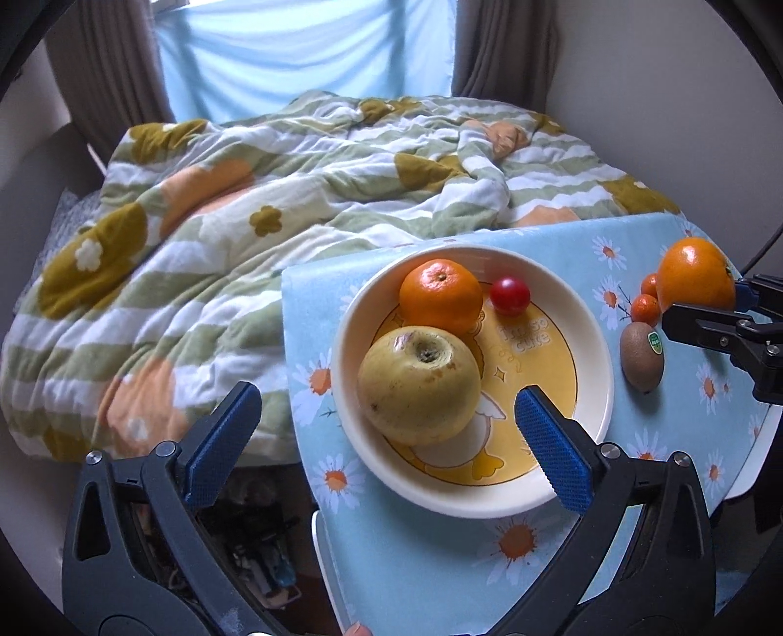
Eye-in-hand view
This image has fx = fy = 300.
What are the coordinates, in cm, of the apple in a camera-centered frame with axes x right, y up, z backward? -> [1.4, -4.1, -14.1]
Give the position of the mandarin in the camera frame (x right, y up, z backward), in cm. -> [3.3, 0.1, -19.3]
